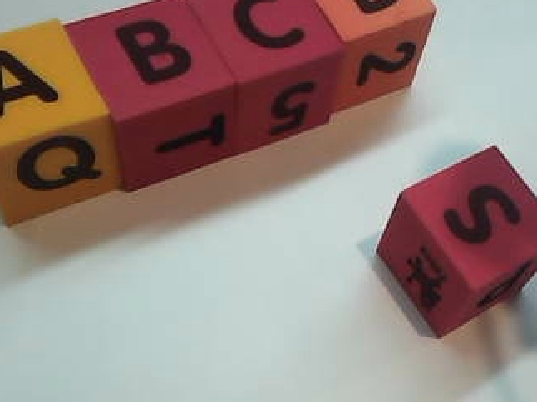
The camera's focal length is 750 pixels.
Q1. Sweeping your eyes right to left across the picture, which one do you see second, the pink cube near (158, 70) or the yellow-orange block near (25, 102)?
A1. The yellow-orange block.

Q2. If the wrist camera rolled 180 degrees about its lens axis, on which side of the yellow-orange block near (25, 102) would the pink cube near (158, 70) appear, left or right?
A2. Left.

